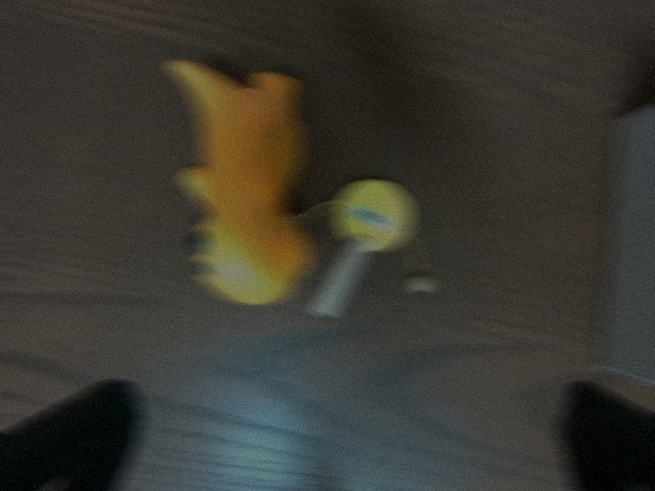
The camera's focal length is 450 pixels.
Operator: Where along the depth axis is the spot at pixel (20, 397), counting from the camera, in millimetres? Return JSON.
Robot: {"answer_mm": 309}
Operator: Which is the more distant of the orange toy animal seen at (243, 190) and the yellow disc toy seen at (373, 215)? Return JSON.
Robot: {"answer": "yellow disc toy"}
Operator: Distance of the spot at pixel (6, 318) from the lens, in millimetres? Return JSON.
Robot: {"answer_mm": 312}
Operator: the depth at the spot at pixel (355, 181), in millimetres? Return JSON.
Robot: {"answer_mm": 323}
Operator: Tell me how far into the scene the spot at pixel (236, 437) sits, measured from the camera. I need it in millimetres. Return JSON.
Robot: {"answer_mm": 310}
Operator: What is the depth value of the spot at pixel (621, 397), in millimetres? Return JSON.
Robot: {"answer_mm": 318}
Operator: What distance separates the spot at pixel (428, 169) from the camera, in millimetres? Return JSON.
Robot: {"answer_mm": 325}
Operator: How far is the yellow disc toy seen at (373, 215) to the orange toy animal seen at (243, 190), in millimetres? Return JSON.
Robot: {"answer_mm": 97}
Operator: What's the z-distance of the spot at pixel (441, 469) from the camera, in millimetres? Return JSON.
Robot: {"answer_mm": 312}
